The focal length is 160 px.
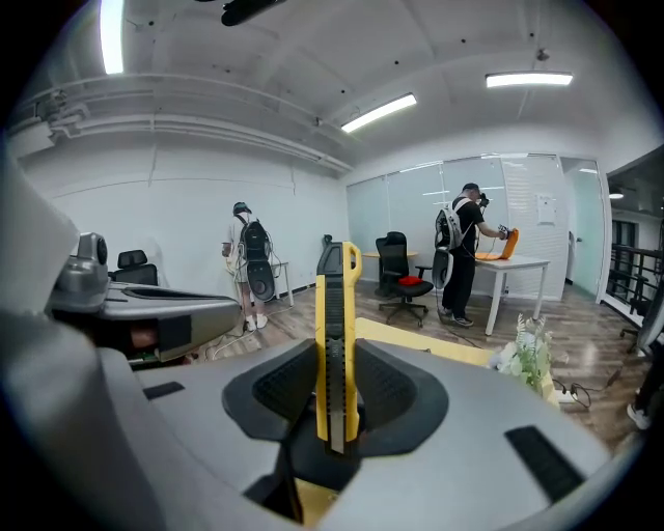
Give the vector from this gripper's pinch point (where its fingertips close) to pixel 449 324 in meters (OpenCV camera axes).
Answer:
(1.433, 0.682, 1.529)

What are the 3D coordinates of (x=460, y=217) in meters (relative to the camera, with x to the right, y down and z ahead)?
(1.305, -0.502, 1.350)

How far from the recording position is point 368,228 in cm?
370.1

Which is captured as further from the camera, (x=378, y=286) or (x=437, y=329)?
(x=378, y=286)

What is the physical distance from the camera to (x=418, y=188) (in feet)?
9.051

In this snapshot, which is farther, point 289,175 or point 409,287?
point 289,175

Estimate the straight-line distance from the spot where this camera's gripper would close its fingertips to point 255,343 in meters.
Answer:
1.999

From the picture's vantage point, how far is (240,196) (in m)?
2.352

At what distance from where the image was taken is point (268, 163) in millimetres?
2639

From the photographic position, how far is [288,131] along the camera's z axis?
2637 mm

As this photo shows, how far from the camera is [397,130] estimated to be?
270.9 centimetres

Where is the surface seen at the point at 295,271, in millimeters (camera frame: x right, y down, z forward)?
(-869, 132, 3339)

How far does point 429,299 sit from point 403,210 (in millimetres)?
1872

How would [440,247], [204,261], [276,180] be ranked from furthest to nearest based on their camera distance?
[276,180]
[204,261]
[440,247]

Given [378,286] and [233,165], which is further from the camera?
[378,286]

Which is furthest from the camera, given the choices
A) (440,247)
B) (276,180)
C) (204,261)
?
(276,180)

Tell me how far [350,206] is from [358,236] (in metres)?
0.835

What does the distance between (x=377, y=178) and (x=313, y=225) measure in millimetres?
1851

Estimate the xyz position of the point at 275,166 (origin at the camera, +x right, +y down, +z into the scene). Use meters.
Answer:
(-1.211, -2.004, 2.763)

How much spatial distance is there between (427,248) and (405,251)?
3.911 feet

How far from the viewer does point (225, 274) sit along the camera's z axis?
2.328 m

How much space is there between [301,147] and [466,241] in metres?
3.007

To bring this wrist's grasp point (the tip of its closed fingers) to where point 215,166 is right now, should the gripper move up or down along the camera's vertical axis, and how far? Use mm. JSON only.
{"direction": "up", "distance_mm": 1684}

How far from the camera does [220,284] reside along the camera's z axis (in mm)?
2281

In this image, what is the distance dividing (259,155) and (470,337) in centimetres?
432.5

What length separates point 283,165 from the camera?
2.892 m

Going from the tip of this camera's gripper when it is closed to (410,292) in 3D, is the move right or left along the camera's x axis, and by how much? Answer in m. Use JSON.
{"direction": "right", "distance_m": 0.856}
